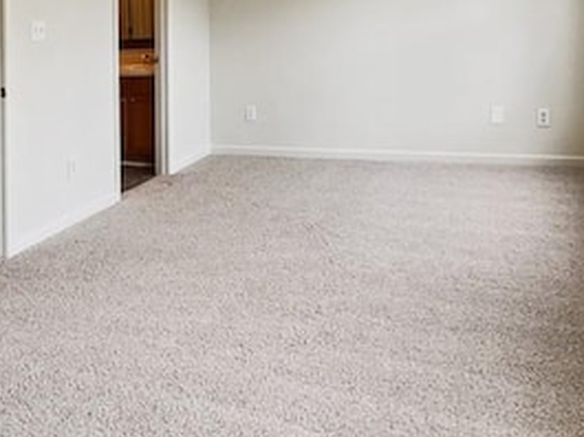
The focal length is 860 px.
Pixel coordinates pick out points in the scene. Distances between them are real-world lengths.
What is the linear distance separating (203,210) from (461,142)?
8.41 feet

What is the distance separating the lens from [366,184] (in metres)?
6.51

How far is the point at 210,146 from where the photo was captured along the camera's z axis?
7846 mm

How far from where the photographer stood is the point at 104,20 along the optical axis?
5.66 meters

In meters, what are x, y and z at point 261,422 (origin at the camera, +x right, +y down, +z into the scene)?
(-0.11, 0.65, 2.78)

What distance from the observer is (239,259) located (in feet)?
15.1

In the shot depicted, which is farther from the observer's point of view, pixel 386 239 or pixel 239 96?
pixel 239 96

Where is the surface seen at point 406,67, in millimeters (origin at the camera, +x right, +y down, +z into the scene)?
(938, -1262, 7203)

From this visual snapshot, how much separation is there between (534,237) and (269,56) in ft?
11.0

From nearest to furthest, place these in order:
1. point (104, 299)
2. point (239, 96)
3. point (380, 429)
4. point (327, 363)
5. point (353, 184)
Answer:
1. point (380, 429)
2. point (327, 363)
3. point (104, 299)
4. point (353, 184)
5. point (239, 96)

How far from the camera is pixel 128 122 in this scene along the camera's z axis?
764 centimetres

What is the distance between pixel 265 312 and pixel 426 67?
393 cm

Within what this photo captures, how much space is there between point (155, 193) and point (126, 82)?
1705 mm

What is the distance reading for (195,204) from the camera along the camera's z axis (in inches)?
232

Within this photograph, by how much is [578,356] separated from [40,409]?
1.95 meters

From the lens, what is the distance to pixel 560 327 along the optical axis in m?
3.61

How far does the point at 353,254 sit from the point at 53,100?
204cm

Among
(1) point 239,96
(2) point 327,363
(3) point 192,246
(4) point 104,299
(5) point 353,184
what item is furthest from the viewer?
(1) point 239,96

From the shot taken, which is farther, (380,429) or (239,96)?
(239,96)

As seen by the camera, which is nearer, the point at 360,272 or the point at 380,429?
the point at 380,429

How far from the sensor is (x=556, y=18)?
22.2 feet

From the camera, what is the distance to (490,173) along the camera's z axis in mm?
6837

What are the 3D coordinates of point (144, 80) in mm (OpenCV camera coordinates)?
(-1318, -1227, 7462)
